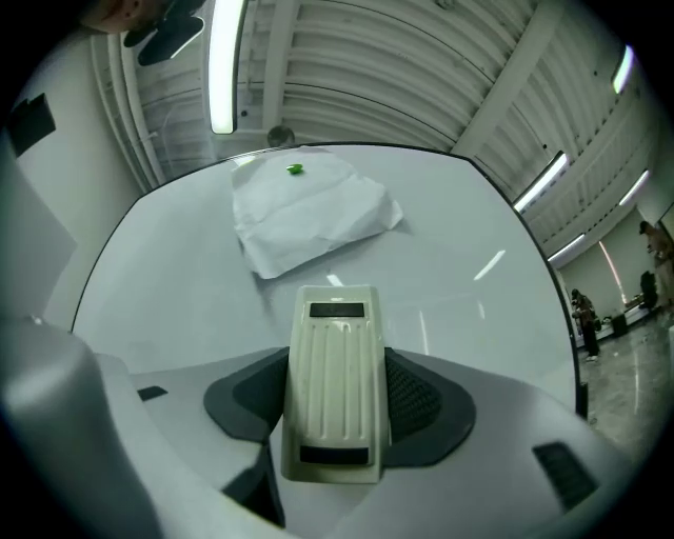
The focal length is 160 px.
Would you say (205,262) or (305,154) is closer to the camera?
(205,262)

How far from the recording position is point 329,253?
0.17 m

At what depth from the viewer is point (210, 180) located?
288 millimetres

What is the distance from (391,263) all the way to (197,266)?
232 millimetres

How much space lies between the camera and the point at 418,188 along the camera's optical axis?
9.09 inches

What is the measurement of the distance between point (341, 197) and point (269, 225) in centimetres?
10.3

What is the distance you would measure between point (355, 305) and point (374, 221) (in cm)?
12.3

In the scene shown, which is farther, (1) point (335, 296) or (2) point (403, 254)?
(2) point (403, 254)

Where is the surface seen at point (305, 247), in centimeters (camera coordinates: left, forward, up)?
(3.2, 16.0, 2.2)

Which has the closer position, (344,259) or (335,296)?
(335,296)

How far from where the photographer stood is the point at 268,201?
213 millimetres

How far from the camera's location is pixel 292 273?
15.6 cm

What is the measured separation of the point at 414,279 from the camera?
0.15m

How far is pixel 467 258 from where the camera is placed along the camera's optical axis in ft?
0.53

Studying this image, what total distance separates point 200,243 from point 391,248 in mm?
253

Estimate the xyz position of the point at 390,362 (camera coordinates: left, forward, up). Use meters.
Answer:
(-0.028, 0.077, -0.050)

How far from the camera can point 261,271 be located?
145 millimetres

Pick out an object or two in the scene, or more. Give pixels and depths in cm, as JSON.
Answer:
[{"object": "green magnet", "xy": [296, 168], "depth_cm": 25.5}, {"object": "cream ribbed eraser", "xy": [335, 379], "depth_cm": 7.2}]
